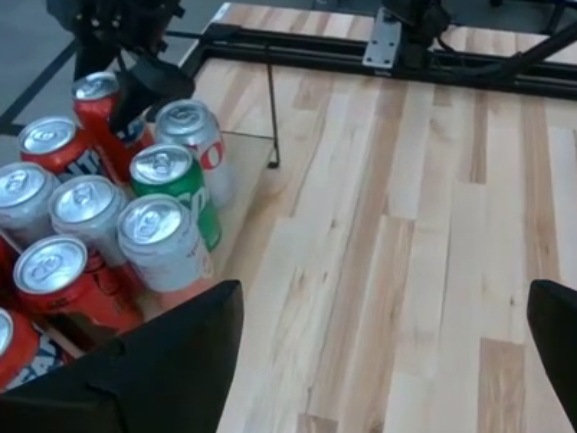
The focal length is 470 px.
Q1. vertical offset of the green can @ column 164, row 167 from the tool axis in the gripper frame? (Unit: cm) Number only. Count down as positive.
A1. 4.5

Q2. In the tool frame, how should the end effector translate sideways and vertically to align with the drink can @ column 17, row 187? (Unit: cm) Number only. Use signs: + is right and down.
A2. -30.3, 5.9

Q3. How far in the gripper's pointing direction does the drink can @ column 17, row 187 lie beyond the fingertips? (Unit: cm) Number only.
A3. 30.1

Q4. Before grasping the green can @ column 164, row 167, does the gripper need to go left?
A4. yes

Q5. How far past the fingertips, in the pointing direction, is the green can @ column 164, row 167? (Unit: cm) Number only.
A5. 31.7

